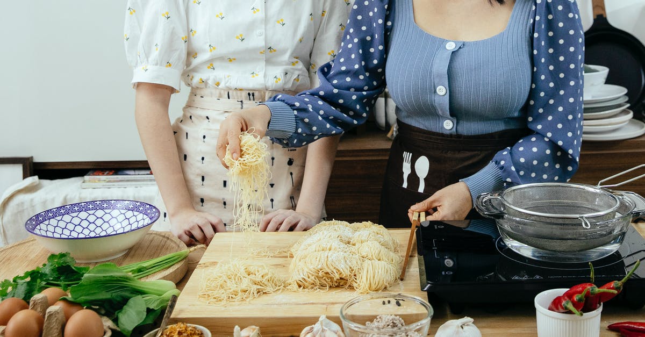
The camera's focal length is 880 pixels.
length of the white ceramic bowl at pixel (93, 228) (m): 0.2
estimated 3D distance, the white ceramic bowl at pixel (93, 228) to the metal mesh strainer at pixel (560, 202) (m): 0.8
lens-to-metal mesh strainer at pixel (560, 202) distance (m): 1.4
